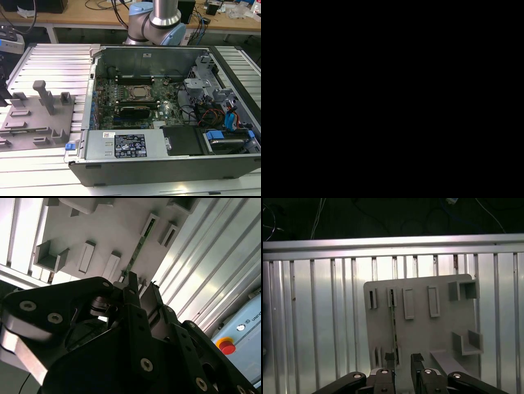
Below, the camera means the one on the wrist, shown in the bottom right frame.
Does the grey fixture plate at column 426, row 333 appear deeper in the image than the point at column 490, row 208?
Nope.
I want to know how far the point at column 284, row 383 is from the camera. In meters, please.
0.312 m.
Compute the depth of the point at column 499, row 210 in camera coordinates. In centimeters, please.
115.7 cm.
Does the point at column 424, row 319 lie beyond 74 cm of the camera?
Nope.
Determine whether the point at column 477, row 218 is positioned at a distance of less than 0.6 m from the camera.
Nope.
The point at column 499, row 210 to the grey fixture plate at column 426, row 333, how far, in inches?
51.6 in.
